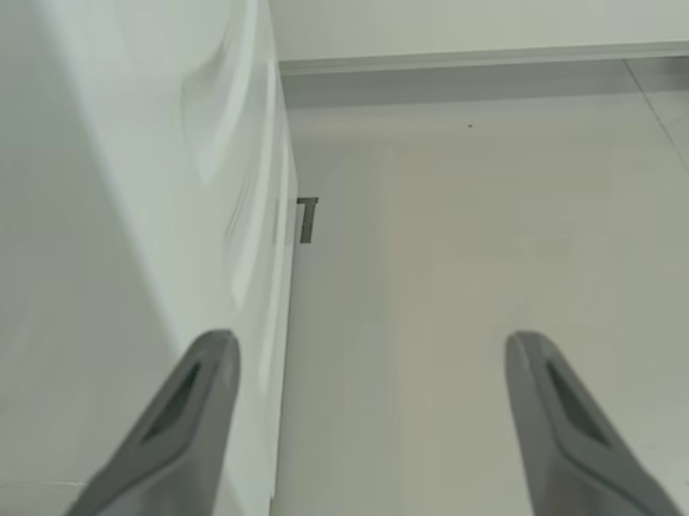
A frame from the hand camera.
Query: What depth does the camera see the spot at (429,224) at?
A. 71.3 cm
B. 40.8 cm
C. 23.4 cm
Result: A
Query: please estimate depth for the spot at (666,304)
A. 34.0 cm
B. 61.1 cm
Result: B
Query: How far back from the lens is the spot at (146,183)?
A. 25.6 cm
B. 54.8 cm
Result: A
